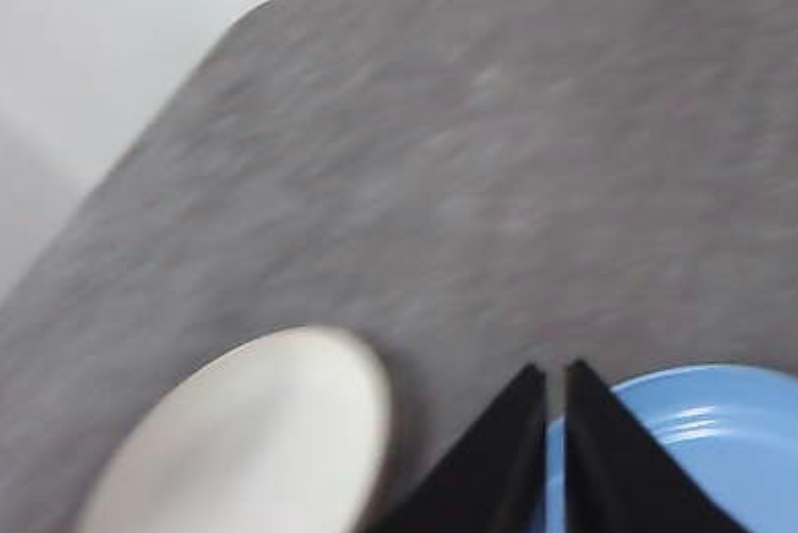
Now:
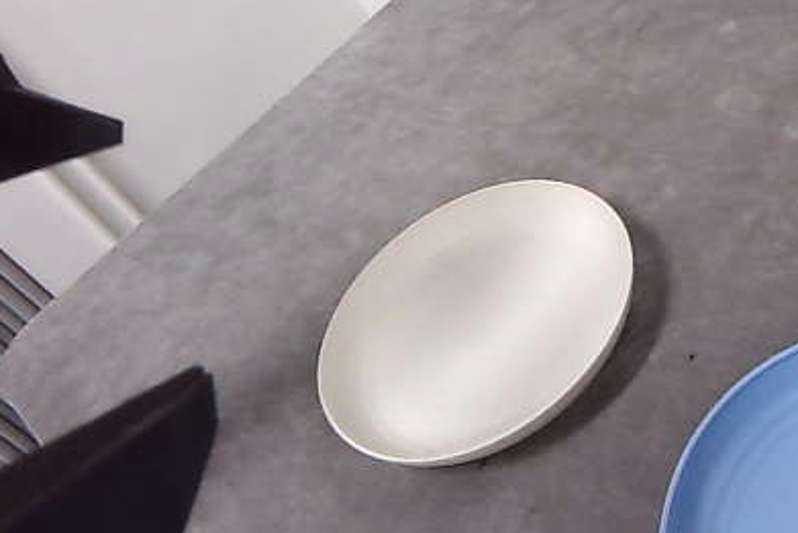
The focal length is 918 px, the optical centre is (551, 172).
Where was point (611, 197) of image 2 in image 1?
[355, 331]
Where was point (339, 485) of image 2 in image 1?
out of view
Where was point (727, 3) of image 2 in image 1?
[434, 117]
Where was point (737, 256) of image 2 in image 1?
[483, 359]
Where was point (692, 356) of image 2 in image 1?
hidden
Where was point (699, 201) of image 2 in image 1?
[439, 314]
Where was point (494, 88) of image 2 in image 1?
[222, 250]
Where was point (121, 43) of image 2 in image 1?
out of view
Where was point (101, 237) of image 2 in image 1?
out of view
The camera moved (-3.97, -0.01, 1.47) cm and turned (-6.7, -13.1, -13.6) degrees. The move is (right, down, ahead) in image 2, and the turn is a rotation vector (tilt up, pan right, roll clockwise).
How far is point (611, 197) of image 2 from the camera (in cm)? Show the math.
Match in image 1: (355, 331)
Lens distortion: small
Corrected for the turn = (355, 331) rotated by (6.7, 13.1, 13.6) degrees = (549, 196)
Disparity in x = 549 - 611 = -62 px
Pixels from centre = 549 - 551 = -2 px
Depth = (focal length × move right - pixels from centre × move ahead) / disparity = (918 × (-3.97) - (-2) × 1.47) / (-62) = (-3644.46 - (-2.94)) / (-62) = -3641.52 / (-62) = 58.7 cm
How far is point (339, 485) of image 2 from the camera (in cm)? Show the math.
Match in image 1: out of view, so can't triangulate
Depth ≈ 50.7 cm
